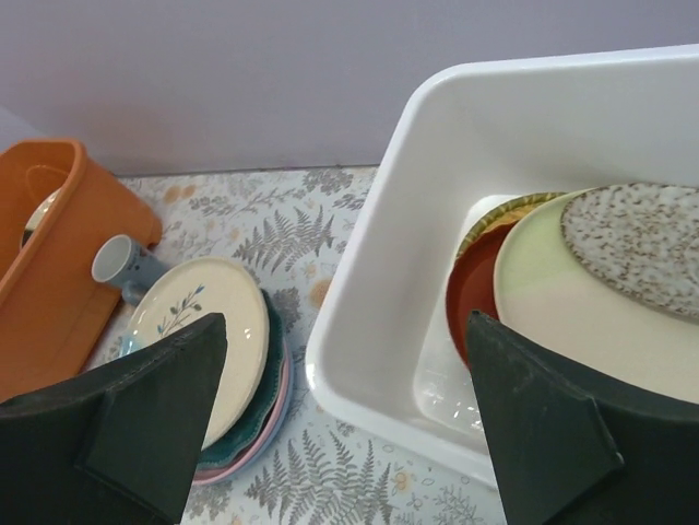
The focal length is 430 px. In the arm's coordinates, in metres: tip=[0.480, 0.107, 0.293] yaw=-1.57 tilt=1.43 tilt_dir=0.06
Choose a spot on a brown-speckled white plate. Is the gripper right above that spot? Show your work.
Brown-speckled white plate: pixel (631, 234)
Spot straight below the gripper: (482, 441)
Error right in the picture: about 0.145 m
Error up in the picture: about 0.130 m
Picture right, in the arm's axes = (cos(yaw), sin(yaw)) = (cos(-1.57), sin(-1.57)) = (0.001, -1.000)
Picture up, in the arm's axes = (-sin(yaw), cos(yaw)) = (1.000, 0.001)
Move = error right * picture right + error up * picture up = 0.145 * (0.001, -1.000) + 0.130 * (1.000, 0.001) = (0.130, -0.145) m
New position = tip + move = (0.480, 0.107) + (0.130, -0.145) = (0.610, -0.038) m
Length of the move = sqrt(0.130^2 + (-0.145)^2) = 0.195 m
Lined up (within 0.02 m)? 0.195 >= 0.02, so no
